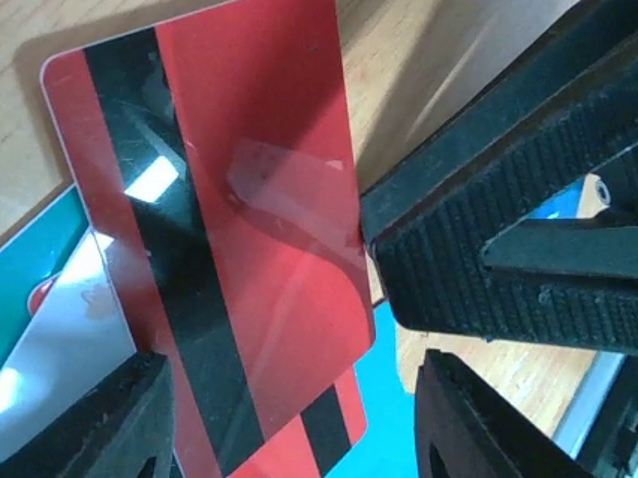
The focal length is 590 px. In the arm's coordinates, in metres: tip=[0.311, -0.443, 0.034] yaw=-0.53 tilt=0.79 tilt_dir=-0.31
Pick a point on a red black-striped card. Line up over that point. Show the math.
Red black-striped card: at (202, 122)
Spot straight below the gripper: (226, 336)
Offset right in the picture ≈ -0.003 m
Offset up in the picture ≈ 0.041 m
Picture right, in the arm's axes = (cos(yaw), sin(yaw)) = (cos(-0.53), sin(-0.53)) = (0.863, -0.506)
Picture up, in the arm's axes = (-sin(yaw), cos(yaw)) = (0.506, 0.863)
Move = offset right × picture right + offset up × picture up = -0.003 × (0.863, -0.506) + 0.041 × (0.506, 0.863) = (0.018, 0.037) m
Target = tip + move = (0.311, -0.443) + (0.018, 0.037) = (0.329, -0.406) m
Length of the move = √(0.018² + 0.037²) = 0.041 m
Already lined up (within 0.02 m)? 0.041 ≥ 0.02, so no
